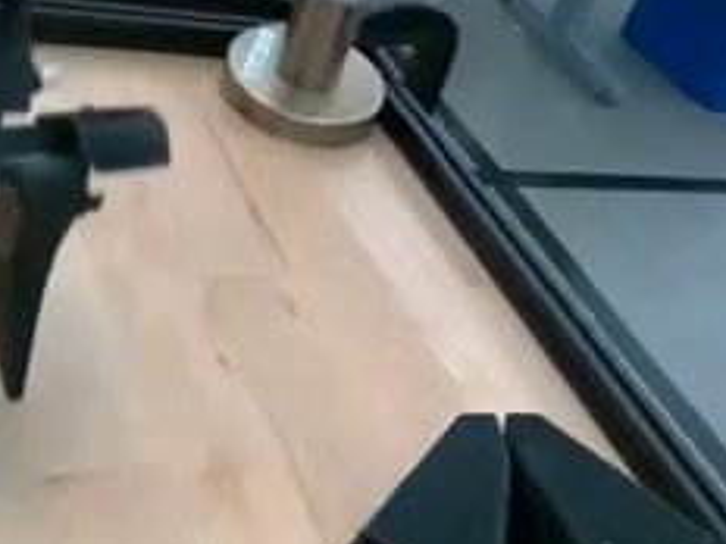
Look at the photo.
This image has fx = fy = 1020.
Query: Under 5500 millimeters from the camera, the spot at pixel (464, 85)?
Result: Yes
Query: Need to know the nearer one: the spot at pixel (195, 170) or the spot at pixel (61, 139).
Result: spot at pixel (61, 139)
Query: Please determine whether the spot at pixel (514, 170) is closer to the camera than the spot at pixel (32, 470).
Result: No
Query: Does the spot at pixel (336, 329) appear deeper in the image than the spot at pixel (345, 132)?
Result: No
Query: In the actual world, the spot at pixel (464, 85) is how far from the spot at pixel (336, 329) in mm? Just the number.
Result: 2296
